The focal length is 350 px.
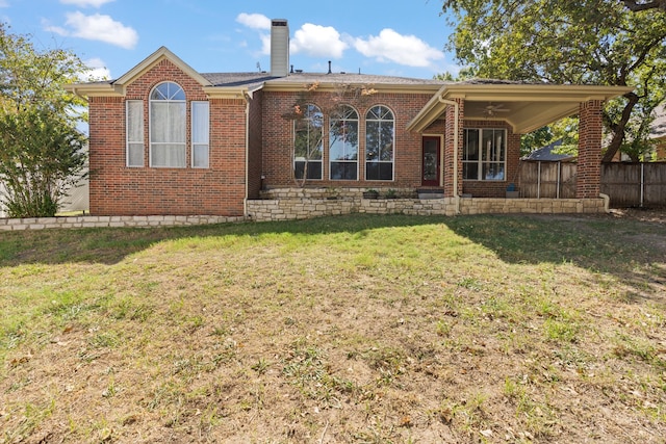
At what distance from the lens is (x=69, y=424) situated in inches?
92.8

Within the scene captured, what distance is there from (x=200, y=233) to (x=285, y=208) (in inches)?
102

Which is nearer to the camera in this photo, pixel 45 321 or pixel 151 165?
pixel 45 321

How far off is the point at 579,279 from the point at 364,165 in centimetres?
865

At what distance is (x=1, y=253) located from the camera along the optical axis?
22.4ft

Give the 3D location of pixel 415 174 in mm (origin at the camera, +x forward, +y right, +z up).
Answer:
(12406, 2929, 1695)

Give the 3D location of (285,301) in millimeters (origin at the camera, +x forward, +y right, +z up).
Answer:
(4012, -542, -906)

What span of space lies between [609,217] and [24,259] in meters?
12.9

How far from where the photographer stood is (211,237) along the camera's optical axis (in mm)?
7312

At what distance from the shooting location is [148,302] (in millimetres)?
4059

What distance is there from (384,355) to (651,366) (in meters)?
2.07

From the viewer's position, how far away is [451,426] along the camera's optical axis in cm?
227

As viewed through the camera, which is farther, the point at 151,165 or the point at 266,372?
the point at 151,165

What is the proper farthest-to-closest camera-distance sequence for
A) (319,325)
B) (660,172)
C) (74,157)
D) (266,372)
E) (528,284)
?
1. (660,172)
2. (74,157)
3. (528,284)
4. (319,325)
5. (266,372)

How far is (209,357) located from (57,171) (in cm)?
887

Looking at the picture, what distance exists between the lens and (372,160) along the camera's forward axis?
1245 cm

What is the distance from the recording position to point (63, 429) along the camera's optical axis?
2.32 meters

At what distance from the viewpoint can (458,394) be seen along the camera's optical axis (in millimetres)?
2549

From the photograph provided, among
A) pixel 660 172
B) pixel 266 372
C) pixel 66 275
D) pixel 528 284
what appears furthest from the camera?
pixel 660 172

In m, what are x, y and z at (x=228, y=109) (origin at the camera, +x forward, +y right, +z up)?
(9.59, -2.86, 3.07)

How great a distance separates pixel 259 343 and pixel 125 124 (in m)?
8.96

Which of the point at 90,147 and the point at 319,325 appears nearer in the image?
the point at 319,325

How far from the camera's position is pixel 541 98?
29.9ft
